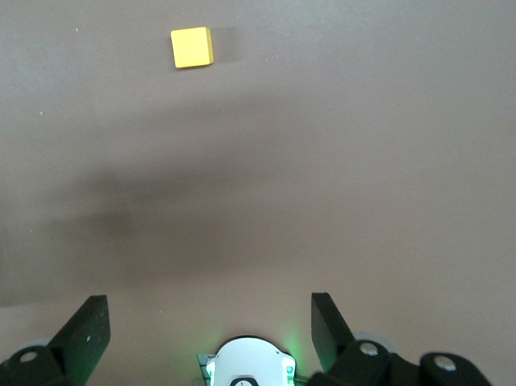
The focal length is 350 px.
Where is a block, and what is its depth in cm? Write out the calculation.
Position in the image: (192, 47)
Endpoints: (173, 50), (211, 45)
Apparent span = √((211 − 173)² + (50 − 45)²) = 38 px
Real span ≈ 5.4 cm
Distance = focal length × real span / apparent span = 350 × 5.4 / 38 = 49.7 cm
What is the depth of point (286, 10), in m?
0.499
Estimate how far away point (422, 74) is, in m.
0.513
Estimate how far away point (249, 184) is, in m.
0.595
